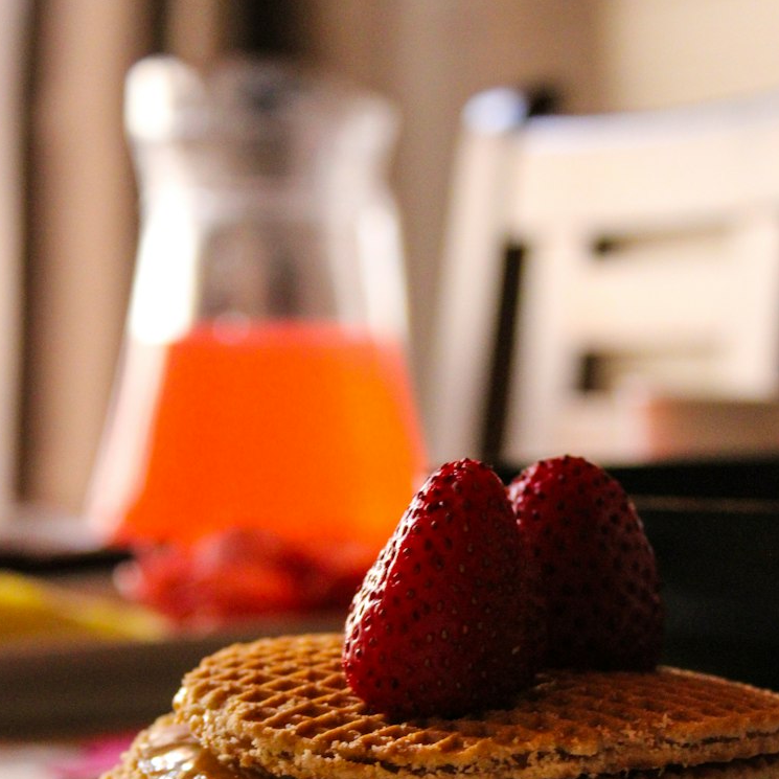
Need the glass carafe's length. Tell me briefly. Around 0.23 m, longest side.
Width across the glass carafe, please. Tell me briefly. Close to 0.13 m.
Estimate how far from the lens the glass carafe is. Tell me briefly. Approximately 1.23 m.
